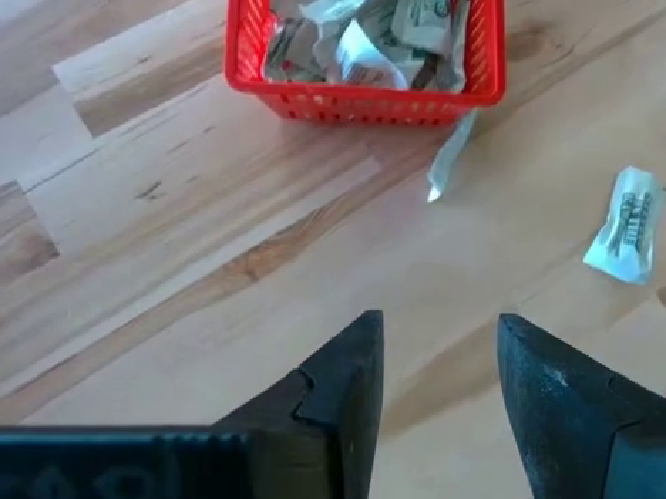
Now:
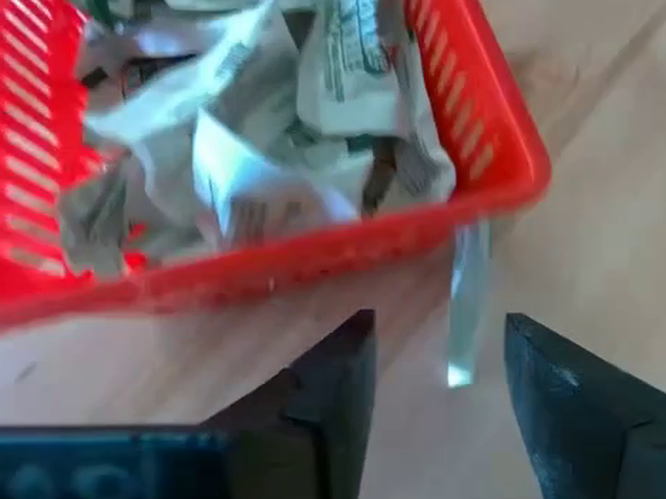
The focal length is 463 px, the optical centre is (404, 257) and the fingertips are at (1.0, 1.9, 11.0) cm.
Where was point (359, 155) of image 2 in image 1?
[417, 60]
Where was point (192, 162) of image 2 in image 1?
[340, 39]
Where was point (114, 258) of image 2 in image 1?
[280, 76]
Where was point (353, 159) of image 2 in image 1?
[413, 61]
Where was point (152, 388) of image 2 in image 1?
[268, 159]
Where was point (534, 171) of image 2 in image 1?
[497, 92]
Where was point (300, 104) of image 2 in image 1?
[394, 22]
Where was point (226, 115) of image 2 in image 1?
[358, 19]
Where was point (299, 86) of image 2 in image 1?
[396, 11]
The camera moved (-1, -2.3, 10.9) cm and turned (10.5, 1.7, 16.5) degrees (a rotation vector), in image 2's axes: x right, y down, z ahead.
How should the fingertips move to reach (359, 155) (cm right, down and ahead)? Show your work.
Match in image 1: (417, 60)
Lens distortion: small
Without the rotation = (417, 60) rotated by (-10.5, -1.7, -16.5) degrees = (361, 159)
Shift in y = 159 - 155 = 4 px, too small to triangulate
Estimated depth: about 11.4 cm
Right of the camera = (x - centre x) * depth / focal length = (359 - 404) * 11.4 / 463 = -1.1 cm
Down from the camera = (y - centre y) * depth / focal length = (155 - 257) * 11.4 / 463 = -2.5 cm
From the fingertips = (right, down, depth) - fingertips = (-1.1, -2.5, 11.4) - (1.0, 1.9, 11.0) = (-2.1, -4.4, 0.4) cm
Between the fingers? no
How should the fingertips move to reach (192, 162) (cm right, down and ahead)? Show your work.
Match in image 1: (340, 39)
Lens distortion: small
Without the rotation = (340, 39) rotated by (-10.5, -1.7, -16.5) degrees = (286, 160)
Shift in x = 286 - 192 = 94 px
Pixels from centre = 286 - 404 = -118 px
Depth = (focal length * move right - pixels from centre * move ahead) / shift = (463 * (-1) - (-118) * 10.9) / 94 = (-463 - (-1286.2)) / 94 = 823.2 / 94 = 8.8 cm
Right of the camera = (x - centre x) * depth / focal length = (192 - 404) * 8.8 / 463 = -4.0 cm
Down from the camera = (y - centre y) * depth / focal length = (162 - 257) * 8.8 / 463 = -1.8 cm
From the fingertips = (right, down, depth) - fingertips = (-4.0, -1.8, 8.8) - (1.0, 1.9, 11.0) = (-5.0, -3.7, -2.2) cm
Between the fingers? no
